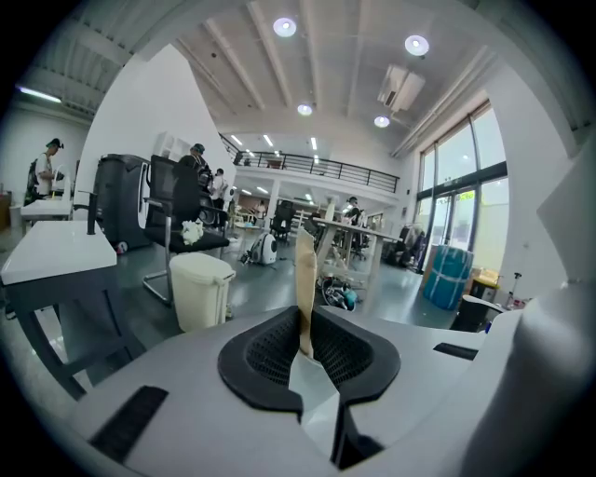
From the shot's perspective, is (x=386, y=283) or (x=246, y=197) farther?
(x=246, y=197)

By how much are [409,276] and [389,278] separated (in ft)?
2.823

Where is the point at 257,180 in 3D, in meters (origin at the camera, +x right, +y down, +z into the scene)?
(-1.958, -2.578, 5.930)

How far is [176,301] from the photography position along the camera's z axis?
19.93 inches

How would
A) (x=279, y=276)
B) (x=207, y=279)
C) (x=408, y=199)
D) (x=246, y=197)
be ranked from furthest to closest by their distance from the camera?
1. (x=246, y=197)
2. (x=408, y=199)
3. (x=279, y=276)
4. (x=207, y=279)

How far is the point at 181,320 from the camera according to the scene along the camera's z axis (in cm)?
52.7

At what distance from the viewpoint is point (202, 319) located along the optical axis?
0.517 metres

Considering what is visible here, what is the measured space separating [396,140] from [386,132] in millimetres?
545

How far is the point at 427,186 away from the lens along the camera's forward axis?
3585 millimetres

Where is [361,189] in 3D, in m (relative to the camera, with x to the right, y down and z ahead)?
(2.439, -1.930, 5.251)

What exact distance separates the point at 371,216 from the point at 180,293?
7.874 m

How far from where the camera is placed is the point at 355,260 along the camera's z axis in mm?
3749

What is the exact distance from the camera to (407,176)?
442.1 centimetres

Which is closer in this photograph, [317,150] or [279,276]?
[279,276]

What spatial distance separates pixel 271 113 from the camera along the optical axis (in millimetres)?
4950

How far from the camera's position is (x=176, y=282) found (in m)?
0.486

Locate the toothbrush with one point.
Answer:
(304, 276)

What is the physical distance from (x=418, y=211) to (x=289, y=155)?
5637mm
